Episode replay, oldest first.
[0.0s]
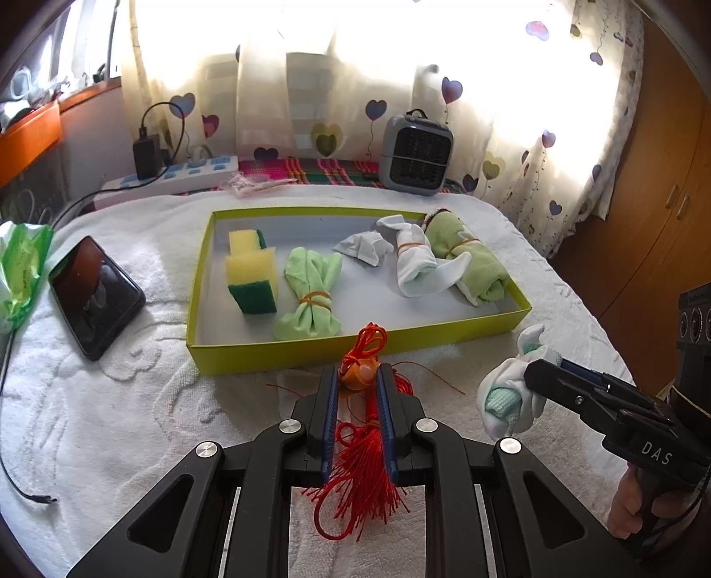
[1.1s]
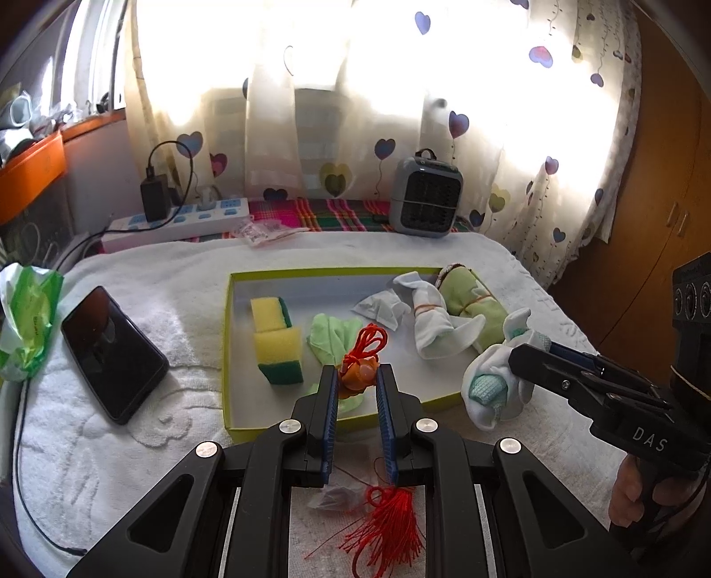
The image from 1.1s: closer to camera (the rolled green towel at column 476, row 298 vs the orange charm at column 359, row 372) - the orange charm
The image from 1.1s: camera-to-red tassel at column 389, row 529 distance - 122 millimetres
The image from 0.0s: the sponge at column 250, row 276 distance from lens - 166 millimetres
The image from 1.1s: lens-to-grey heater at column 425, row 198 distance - 405 millimetres
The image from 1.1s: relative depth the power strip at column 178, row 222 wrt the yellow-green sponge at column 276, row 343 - 153 millimetres
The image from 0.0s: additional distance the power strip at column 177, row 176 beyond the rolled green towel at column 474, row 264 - 85 millimetres
